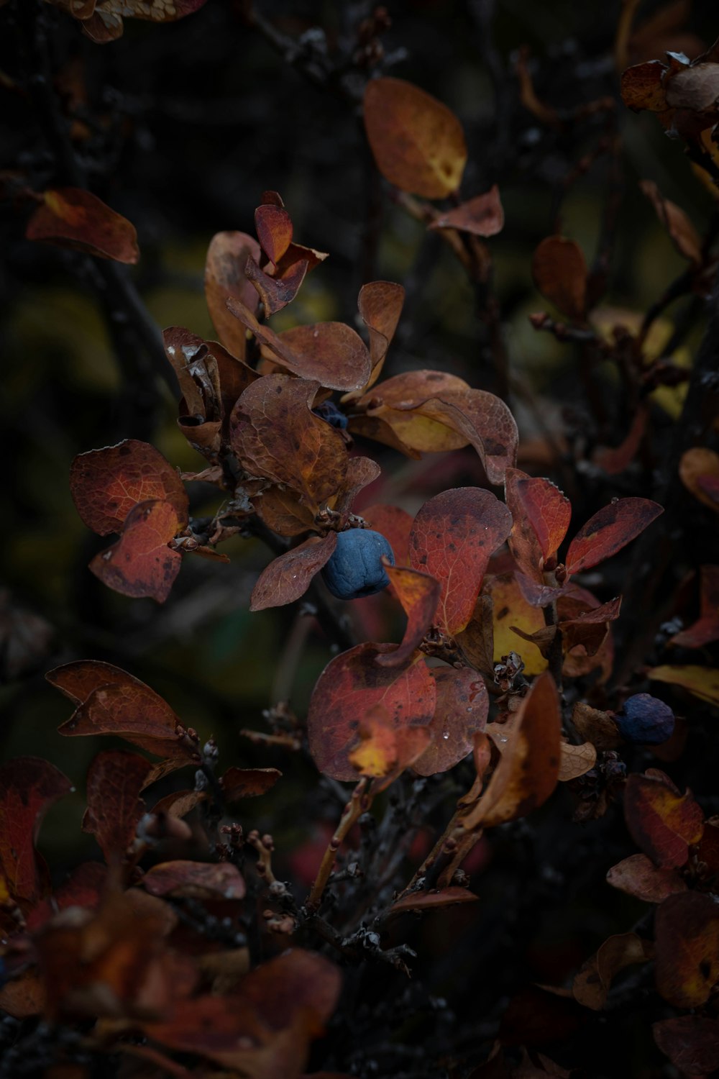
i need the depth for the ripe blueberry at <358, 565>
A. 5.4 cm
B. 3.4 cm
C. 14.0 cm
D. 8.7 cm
C

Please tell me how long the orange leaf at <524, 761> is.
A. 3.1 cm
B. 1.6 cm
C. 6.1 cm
B

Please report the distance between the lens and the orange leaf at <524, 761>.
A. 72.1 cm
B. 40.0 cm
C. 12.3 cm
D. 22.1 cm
C

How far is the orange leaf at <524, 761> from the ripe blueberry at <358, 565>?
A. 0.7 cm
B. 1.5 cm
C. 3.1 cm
C

